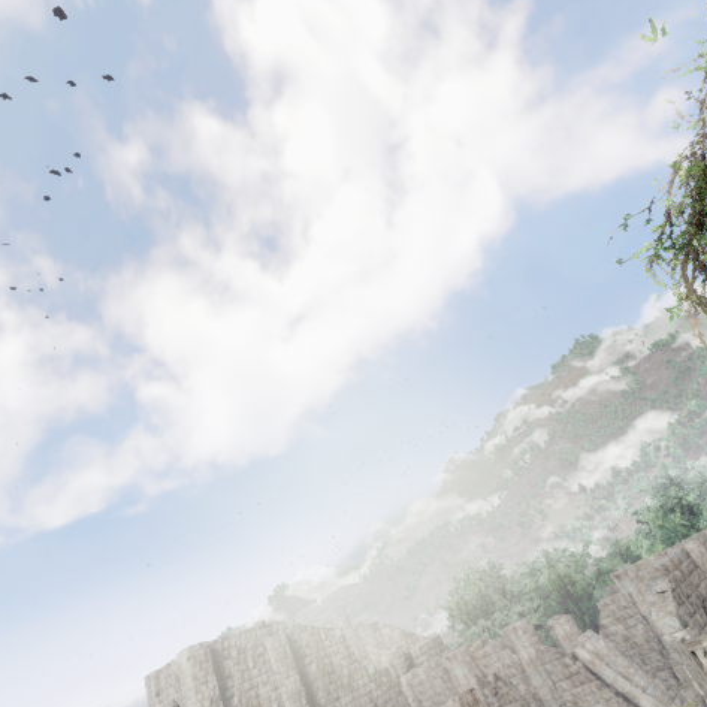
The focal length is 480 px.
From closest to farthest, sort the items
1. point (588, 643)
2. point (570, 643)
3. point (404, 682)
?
point (588, 643) < point (570, 643) < point (404, 682)

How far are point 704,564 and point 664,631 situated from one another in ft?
23.1

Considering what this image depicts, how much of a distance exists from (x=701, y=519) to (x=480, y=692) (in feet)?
62.9

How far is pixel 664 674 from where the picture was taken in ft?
84.1

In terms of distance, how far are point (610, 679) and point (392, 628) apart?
19.1m

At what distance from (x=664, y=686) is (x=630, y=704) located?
1.83 metres

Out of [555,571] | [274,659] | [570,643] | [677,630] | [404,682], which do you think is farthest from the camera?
[555,571]

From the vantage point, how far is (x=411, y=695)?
2997 cm

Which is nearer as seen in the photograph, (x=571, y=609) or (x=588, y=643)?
(x=588, y=643)

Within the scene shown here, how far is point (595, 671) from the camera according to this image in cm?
2310

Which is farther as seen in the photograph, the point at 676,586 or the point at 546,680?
the point at 546,680

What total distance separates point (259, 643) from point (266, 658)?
924 mm

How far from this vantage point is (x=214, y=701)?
22.5 m

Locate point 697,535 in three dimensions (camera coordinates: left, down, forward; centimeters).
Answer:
(-1746, 954, 2457)

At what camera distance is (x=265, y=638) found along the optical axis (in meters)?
26.8

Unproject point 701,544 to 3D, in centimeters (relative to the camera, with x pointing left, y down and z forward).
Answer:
(-1621, 916, 2248)

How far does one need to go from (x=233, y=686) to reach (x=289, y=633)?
4.90 metres

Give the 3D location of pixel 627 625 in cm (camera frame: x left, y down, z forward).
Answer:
(-1582, 1604, 2719)

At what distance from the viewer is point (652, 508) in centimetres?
3285

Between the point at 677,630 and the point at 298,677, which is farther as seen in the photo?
the point at 298,677

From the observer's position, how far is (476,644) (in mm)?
27785

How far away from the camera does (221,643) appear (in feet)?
82.3

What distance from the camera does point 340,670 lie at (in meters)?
28.4
